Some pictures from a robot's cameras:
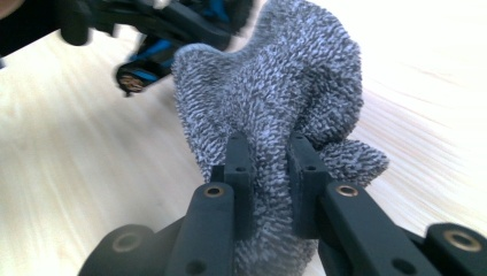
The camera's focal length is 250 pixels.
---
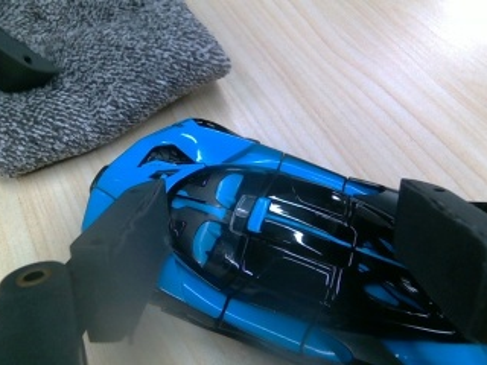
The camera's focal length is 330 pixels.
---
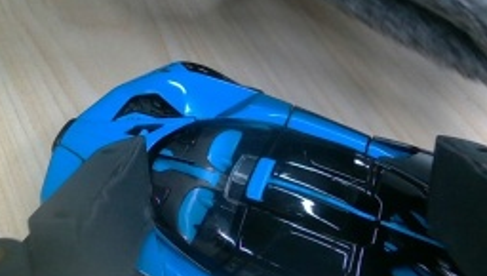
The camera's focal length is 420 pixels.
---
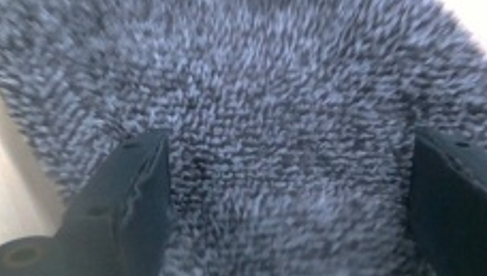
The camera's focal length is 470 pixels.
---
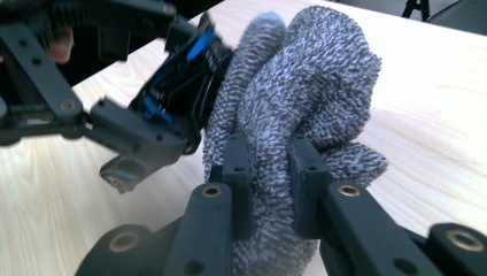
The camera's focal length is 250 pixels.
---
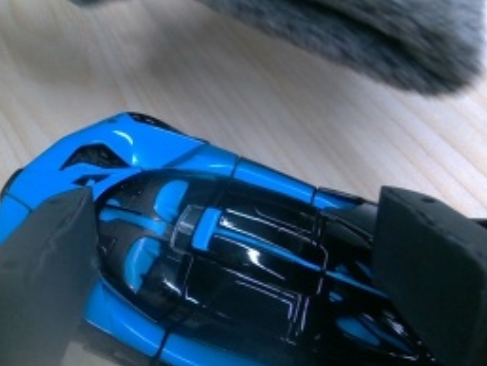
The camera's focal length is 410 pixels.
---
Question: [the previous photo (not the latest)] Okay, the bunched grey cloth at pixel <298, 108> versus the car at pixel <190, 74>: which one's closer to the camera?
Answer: the bunched grey cloth

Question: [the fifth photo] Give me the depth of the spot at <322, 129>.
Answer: 9.7 centimeters

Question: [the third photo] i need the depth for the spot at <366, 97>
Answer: 15.7 centimeters

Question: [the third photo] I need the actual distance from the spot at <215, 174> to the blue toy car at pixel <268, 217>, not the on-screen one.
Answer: 1.8 centimeters

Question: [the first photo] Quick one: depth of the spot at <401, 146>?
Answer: 19.4 centimeters

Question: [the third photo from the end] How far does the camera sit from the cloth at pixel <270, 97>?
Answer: 10.8 centimeters

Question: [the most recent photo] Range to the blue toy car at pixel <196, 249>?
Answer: 10.3 centimeters

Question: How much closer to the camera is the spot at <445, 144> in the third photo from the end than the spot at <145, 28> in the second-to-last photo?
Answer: 5.8 centimeters

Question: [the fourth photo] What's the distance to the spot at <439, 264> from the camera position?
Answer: 8.5 centimeters

